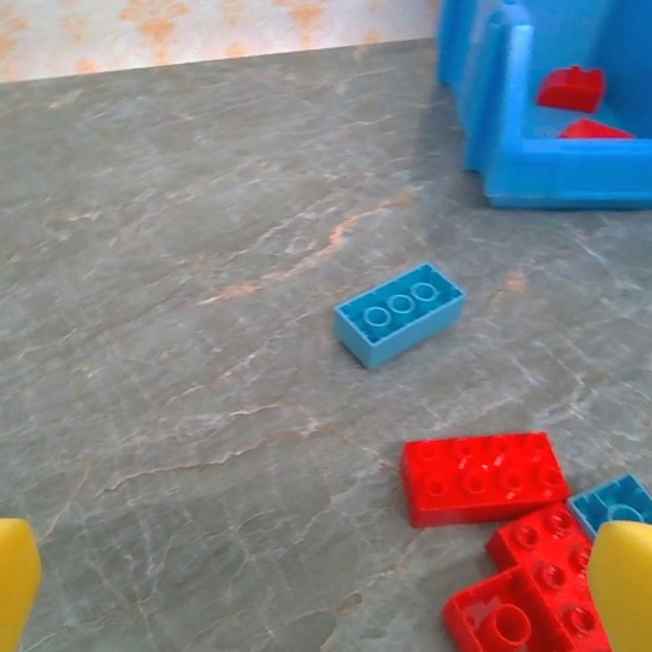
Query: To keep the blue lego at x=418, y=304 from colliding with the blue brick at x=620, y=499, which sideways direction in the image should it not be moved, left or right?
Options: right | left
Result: right
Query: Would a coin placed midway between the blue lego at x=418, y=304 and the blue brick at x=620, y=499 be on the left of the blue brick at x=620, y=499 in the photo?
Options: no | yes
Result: yes
